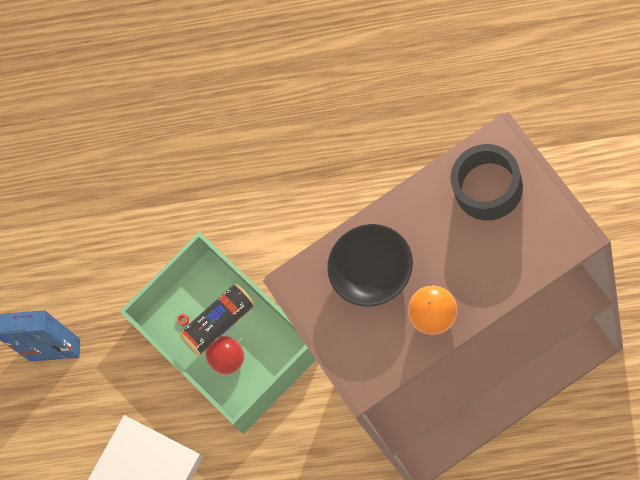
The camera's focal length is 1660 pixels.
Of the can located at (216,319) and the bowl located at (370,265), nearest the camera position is the bowl.
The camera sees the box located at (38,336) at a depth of 2.86 m.
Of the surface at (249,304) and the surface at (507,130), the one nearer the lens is the surface at (507,130).
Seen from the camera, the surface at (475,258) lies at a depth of 2.32 m.
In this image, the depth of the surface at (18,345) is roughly 2.91 m.
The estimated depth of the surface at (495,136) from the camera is 2.37 m.
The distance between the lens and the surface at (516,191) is 2.29 m.
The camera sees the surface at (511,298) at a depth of 2.29 m.
